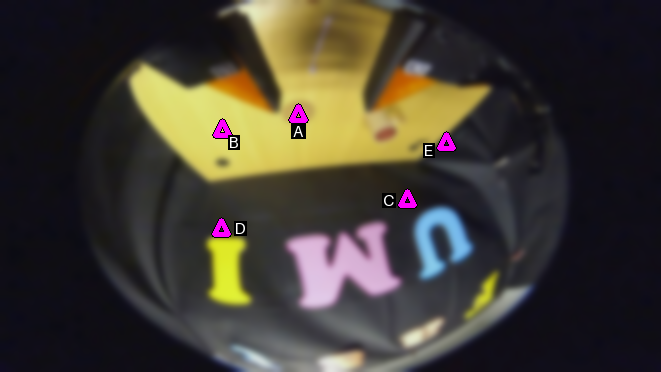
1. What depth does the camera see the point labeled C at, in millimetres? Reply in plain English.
661 millimeters or so.
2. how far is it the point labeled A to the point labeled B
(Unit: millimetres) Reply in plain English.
It's about 233 millimeters.
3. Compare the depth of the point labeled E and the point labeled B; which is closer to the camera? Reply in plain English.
That's the point labeled B.
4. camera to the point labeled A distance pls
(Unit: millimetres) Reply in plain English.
417 millimeters or so.
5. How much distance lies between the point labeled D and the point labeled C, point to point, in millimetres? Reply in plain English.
Roughly 790 millimeters.
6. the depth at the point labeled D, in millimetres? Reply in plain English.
That's 527 millimeters.
